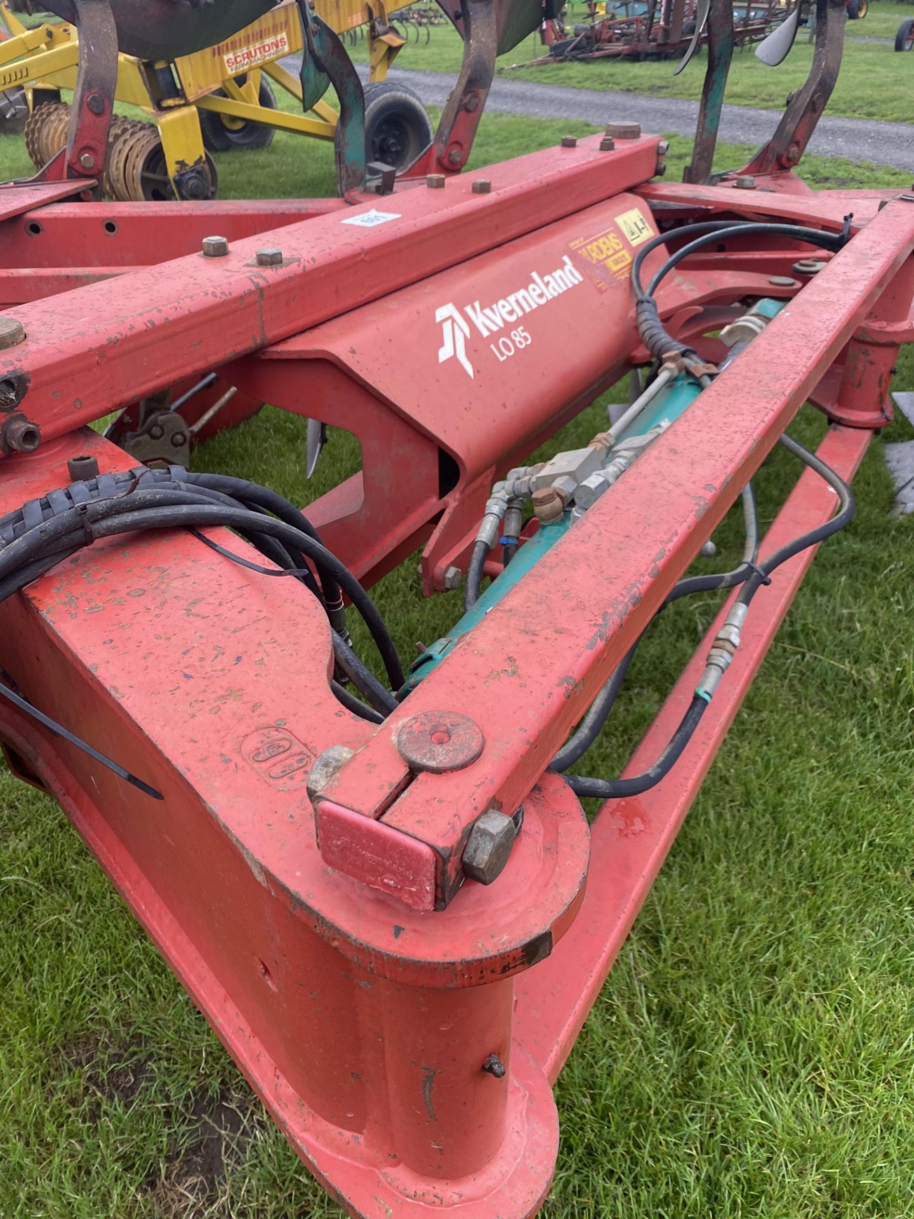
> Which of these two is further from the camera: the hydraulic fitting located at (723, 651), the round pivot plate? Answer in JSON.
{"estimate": "hydraulic fitting"}
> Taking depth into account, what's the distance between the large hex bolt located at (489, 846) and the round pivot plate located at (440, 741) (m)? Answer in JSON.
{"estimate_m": 0.09}
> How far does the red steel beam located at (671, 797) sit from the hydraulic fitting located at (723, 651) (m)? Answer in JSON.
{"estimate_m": 0.18}
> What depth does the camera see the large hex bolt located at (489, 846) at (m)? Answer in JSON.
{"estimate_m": 0.89}
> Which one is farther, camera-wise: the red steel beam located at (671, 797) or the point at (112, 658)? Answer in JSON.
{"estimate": "red steel beam located at (671, 797)"}
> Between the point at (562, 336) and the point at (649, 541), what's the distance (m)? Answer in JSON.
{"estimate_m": 0.87}
